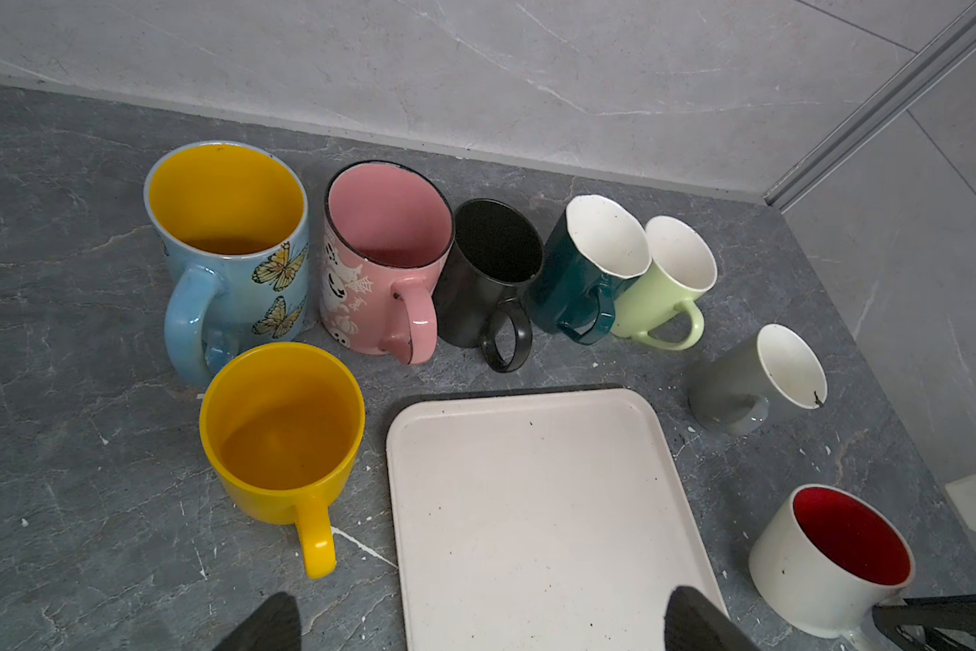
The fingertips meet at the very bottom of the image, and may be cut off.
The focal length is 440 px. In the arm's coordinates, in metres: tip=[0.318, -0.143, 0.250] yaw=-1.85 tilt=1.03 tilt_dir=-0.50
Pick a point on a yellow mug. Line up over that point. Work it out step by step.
Yellow mug: pixel (282, 406)
Where the gripper would land: (357, 640)
Gap right in the image ≈ -0.070 m
Gap up in the image ≈ 0.129 m
Image right, in the arm's axes = (cos(yaw), sin(yaw)) = (cos(-1.85), sin(-1.85)) = (-0.276, -0.961)
Image up, in the arm's axes = (-sin(yaw), cos(yaw)) = (0.961, -0.276)
Move = gap right * image right + gap up * image up = -0.070 * (-0.276, -0.961) + 0.129 * (0.961, -0.276) = (0.143, 0.032) m
Goal = tip + move = (0.318, -0.143) + (0.143, 0.032) = (0.461, -0.111) m
Length of the move = sqrt(0.143^2 + 0.032^2) = 0.147 m
Already lined up (within 0.02 m)? 0.147 >= 0.02, so no
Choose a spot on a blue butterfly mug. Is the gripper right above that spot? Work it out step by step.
Blue butterfly mug: pixel (224, 198)
Where the gripper would land: (357, 640)
Gap right in the image ≈ -0.127 m
Gap up in the image ≈ 0.238 m
Image right, in the arm's axes = (cos(yaw), sin(yaw)) = (cos(-1.85), sin(-1.85)) = (-0.276, -0.961)
Image up, in the arm's axes = (-sin(yaw), cos(yaw)) = (0.961, -0.276)
Move = gap right * image right + gap up * image up = -0.127 * (-0.276, -0.961) + 0.238 * (0.961, -0.276) = (0.264, 0.056) m
Goal = tip + move = (0.318, -0.143) + (0.264, 0.056) = (0.582, -0.087) m
Length of the move = sqrt(0.264^2 + 0.056^2) = 0.270 m
Lined up (within 0.02 m)? 0.270 >= 0.02, so no
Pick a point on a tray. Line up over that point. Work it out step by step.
Tray: pixel (544, 527)
Where the gripper would land: (357, 640)
Gap right in the image ≈ 0.140 m
Gap up in the image ≈ 0.074 m
Image right, in the arm's axes = (cos(yaw), sin(yaw)) = (cos(-1.85), sin(-1.85)) = (-0.276, -0.961)
Image up, in the arm's axes = (-sin(yaw), cos(yaw)) = (0.961, -0.276)
Move = gap right * image right + gap up * image up = 0.140 * (-0.276, -0.961) + 0.074 * (0.961, -0.276) = (0.032, -0.155) m
Goal = tip + move = (0.318, -0.143) + (0.032, -0.155) = (0.350, -0.298) m
Length of the move = sqrt(0.032^2 + (-0.155)^2) = 0.158 m
Already lined up (within 0.02 m)? 0.158 >= 0.02, so no
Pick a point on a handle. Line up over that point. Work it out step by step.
Handle: pixel (198, 285)
Where the gripper would land: (357, 640)
Gap right in the image ≈ -0.117 m
Gap up in the image ≈ 0.158 m
Image right, in the arm's axes = (cos(yaw), sin(yaw)) = (cos(-1.85), sin(-1.85)) = (-0.276, -0.961)
Image up, in the arm's axes = (-sin(yaw), cos(yaw)) = (0.961, -0.276)
Move = gap right * image right + gap up * image up = -0.117 * (-0.276, -0.961) + 0.158 * (0.961, -0.276) = (0.184, 0.069) m
Goal = tip + move = (0.318, -0.143) + (0.184, 0.069) = (0.502, -0.074) m
Length of the move = sqrt(0.184^2 + 0.069^2) = 0.197 m
Already lined up (within 0.02 m)? 0.197 >= 0.02, so no
